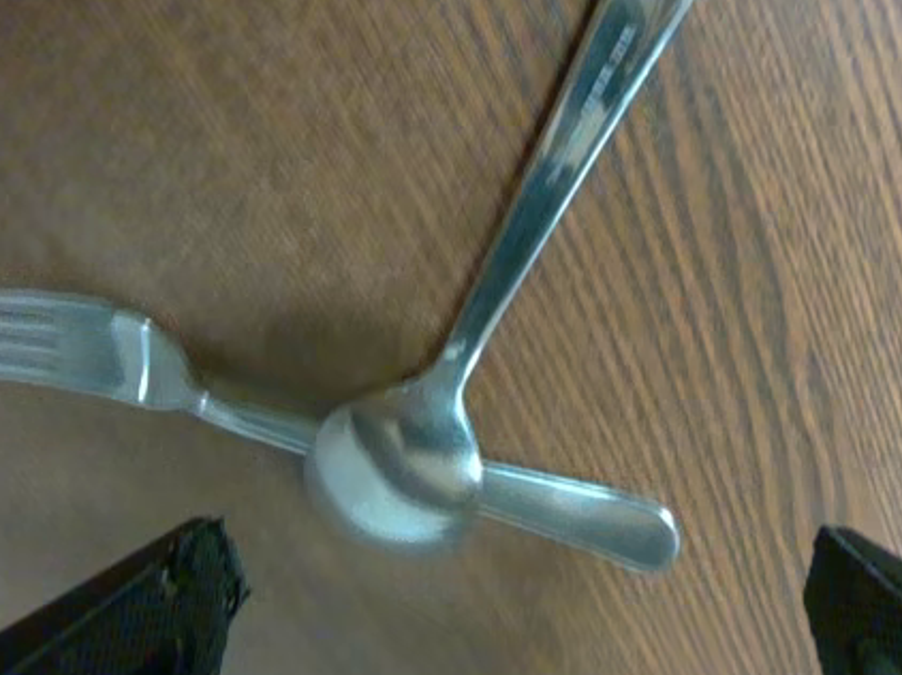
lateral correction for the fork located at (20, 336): left
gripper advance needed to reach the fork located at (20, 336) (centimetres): 8.5
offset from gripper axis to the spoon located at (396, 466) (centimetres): 3.0 left, 3.6 down
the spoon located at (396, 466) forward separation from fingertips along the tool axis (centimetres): 6.6
